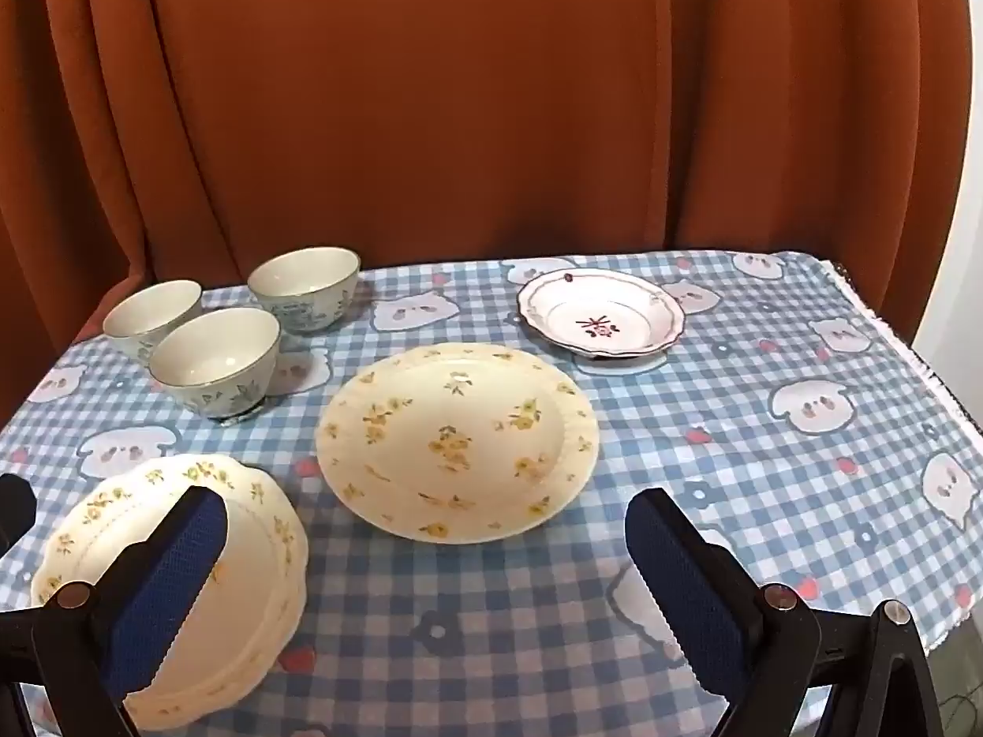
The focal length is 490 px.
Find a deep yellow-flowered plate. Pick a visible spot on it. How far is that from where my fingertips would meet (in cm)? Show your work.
Where the fingertips would meet: at (428, 488), depth ≈ 12.9 cm
Deep yellow-flowered plate: at (442, 441), depth ≈ 37.5 cm
Ahead = object depth - fingertip depth = 37.5 - 12.9 = 24.6 cm
Right of the fingertips ≈ 1.4 cm
Down from the fingertips ≈ 3.1 cm
Distance = sqrt(ahead^2 + right^2 + down^2) = sqrt(24.6^2 + 1.4^2 + 3.1^2) = 24.8 cm
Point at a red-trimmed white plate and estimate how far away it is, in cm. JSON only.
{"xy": [600, 313], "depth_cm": 50.9}
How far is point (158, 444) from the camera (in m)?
0.399
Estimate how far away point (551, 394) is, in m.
0.372
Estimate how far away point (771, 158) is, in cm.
53.1
